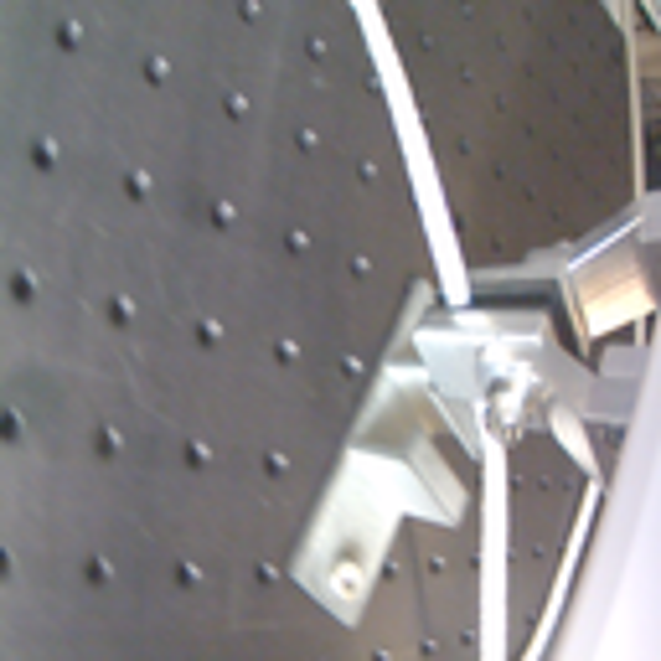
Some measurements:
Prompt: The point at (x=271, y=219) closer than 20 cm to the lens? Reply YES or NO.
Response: YES

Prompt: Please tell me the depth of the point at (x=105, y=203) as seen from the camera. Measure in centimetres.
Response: 13 cm

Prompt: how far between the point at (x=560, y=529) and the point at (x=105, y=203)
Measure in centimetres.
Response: 23 cm

